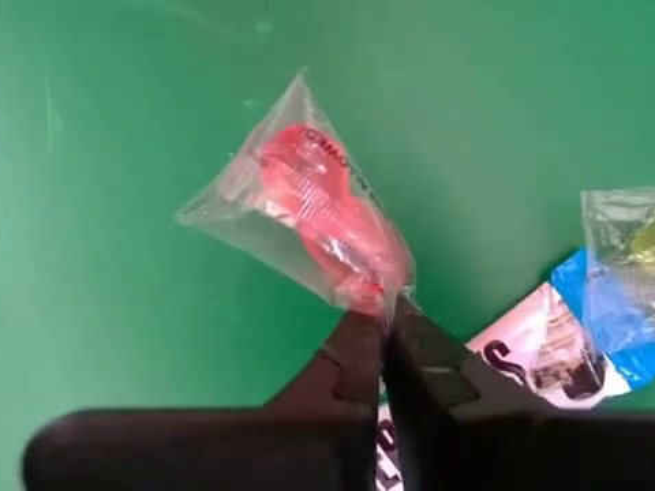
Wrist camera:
camera depth of the point at <255, 184>: 4.5 in
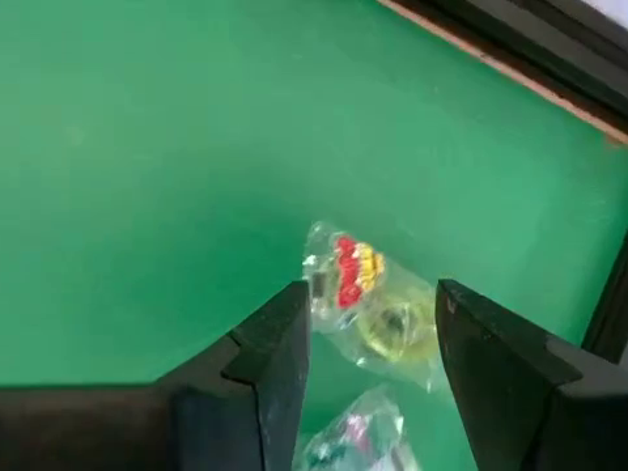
camera depth of the point at <459, 429>: 5.8 in
